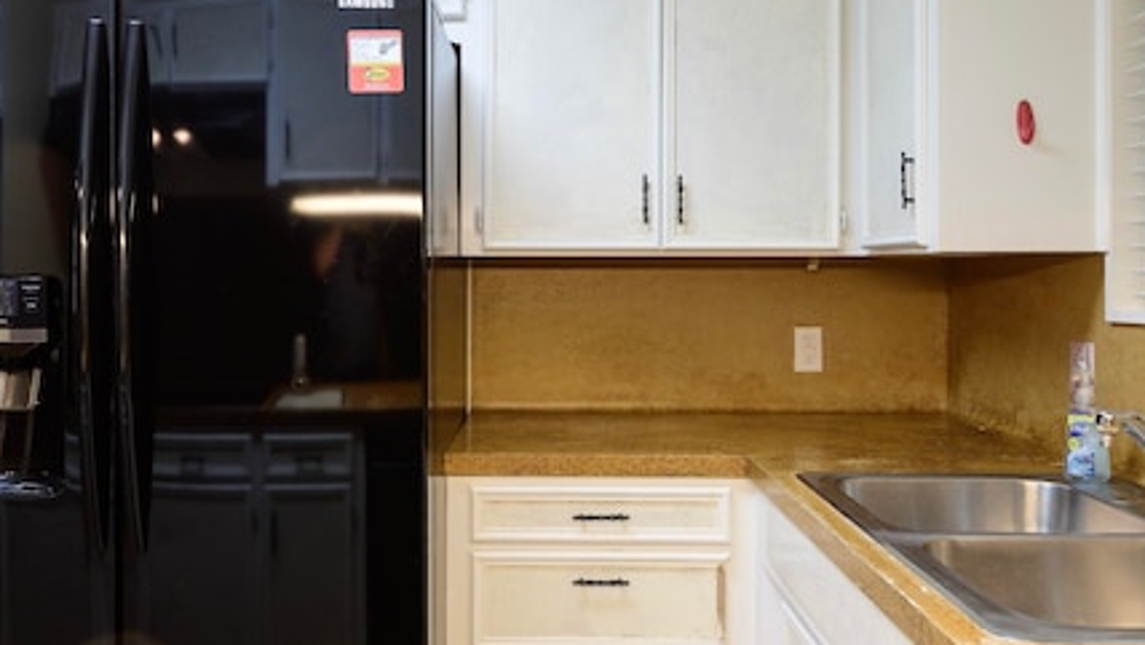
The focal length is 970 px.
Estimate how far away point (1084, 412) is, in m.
1.709
